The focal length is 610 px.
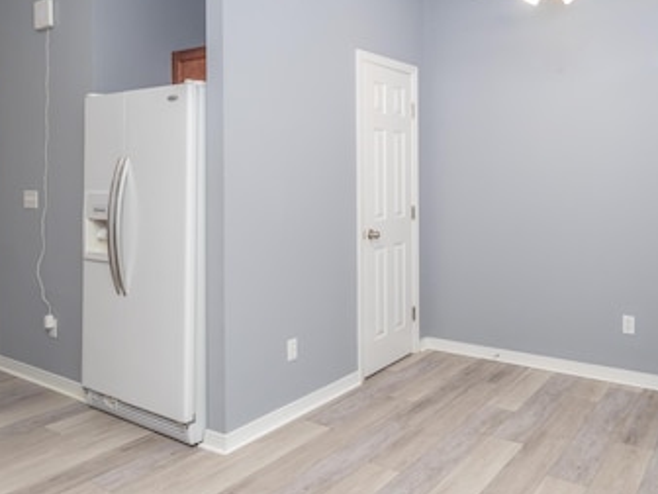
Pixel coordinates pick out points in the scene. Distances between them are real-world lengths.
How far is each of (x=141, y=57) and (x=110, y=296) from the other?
1.51 metres

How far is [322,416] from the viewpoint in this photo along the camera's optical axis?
3.45 meters

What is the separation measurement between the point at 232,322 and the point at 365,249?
123cm

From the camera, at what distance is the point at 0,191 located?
438 centimetres

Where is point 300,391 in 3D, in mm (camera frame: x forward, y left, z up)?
(3490, 146, -807)

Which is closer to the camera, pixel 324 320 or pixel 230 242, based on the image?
pixel 230 242

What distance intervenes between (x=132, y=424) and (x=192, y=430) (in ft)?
1.58

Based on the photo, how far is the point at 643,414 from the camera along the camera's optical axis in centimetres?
331

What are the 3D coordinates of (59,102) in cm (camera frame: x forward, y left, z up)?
(387, 161, 87)

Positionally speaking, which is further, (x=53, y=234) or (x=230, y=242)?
(x=53, y=234)

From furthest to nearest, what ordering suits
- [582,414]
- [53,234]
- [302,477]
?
1. [53,234]
2. [582,414]
3. [302,477]

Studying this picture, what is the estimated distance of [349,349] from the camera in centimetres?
387

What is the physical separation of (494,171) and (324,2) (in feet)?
5.50

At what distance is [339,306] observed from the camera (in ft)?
12.4

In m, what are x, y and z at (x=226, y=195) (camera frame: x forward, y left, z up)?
(3.00, 0.48, 0.25)

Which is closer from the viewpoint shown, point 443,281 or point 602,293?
point 602,293

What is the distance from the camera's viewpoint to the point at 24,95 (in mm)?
4138

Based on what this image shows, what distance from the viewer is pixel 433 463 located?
284 centimetres

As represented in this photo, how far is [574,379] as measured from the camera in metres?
3.93

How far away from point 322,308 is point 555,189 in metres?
1.79

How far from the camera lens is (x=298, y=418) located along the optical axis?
3.42 m

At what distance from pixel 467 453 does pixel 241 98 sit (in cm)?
204

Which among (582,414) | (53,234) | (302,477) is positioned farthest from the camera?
(53,234)
